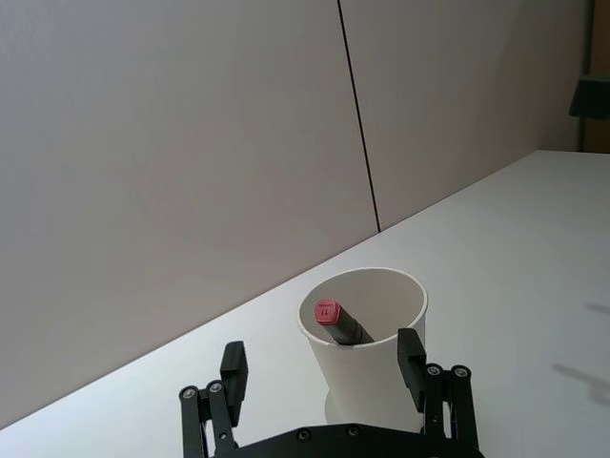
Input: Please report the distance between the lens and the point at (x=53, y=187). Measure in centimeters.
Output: About 34.7 centimeters from the camera.
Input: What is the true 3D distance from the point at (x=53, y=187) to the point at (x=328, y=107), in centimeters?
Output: Just about 31.6 centimeters.
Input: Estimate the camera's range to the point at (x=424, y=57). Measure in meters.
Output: I'd estimate 0.537 meters.
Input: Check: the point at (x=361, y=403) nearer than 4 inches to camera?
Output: no
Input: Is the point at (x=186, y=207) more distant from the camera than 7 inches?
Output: yes
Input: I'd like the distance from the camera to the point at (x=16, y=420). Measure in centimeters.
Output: I'd estimate 37.1 centimeters.
